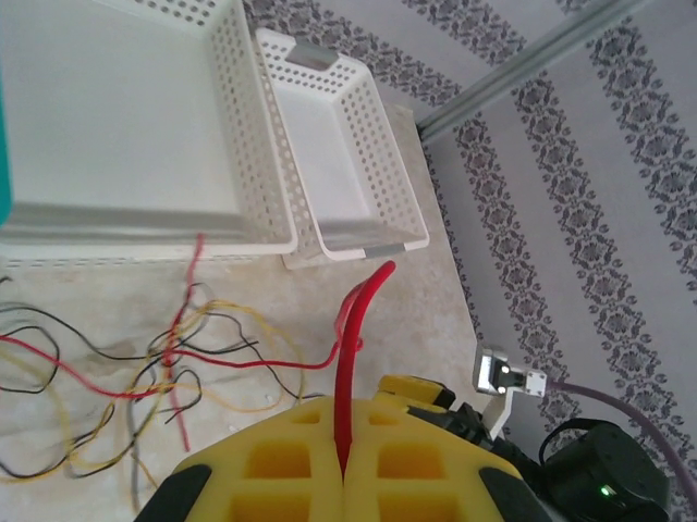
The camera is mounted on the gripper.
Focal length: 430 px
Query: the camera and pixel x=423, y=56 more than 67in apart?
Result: No.
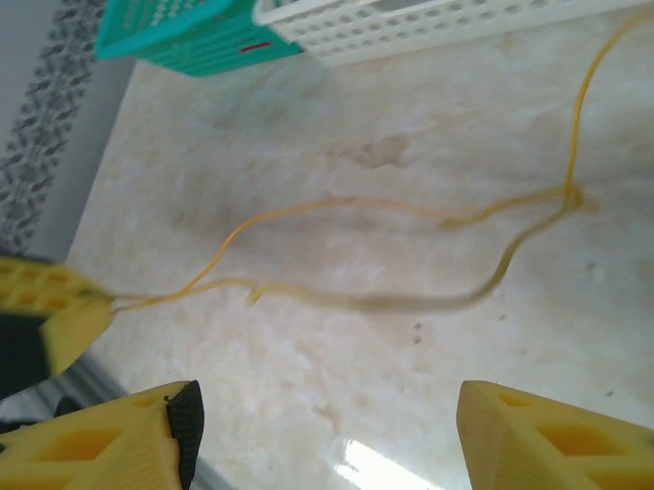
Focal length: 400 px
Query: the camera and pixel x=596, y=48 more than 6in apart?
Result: Yes.
